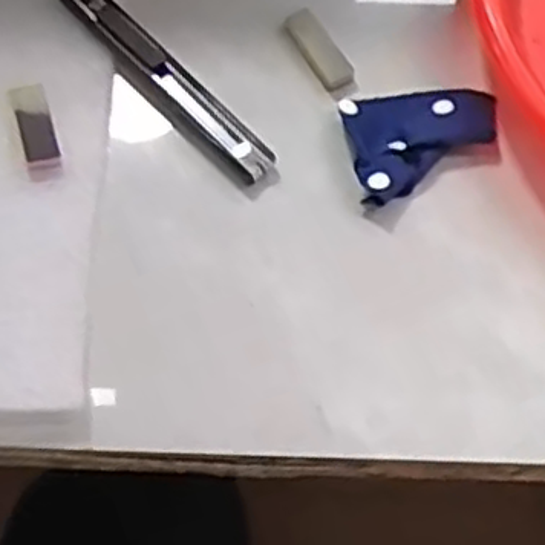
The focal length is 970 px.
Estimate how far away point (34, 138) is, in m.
0.37
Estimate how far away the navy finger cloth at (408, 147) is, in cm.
37.4
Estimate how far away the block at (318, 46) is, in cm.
39.3
